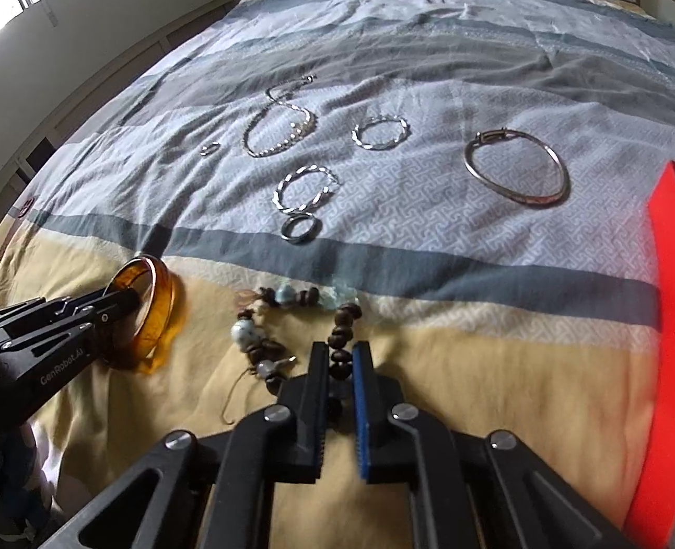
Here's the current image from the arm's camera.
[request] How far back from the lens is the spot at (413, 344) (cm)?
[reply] ~12.5 centimetres
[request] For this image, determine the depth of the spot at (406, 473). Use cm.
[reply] ~6.4 centimetres
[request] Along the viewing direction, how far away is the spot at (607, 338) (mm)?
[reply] ~101 millimetres
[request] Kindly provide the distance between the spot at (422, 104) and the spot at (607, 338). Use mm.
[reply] ~205 millimetres
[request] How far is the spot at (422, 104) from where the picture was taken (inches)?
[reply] ~8.6 inches
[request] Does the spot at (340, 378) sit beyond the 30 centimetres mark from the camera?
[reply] No
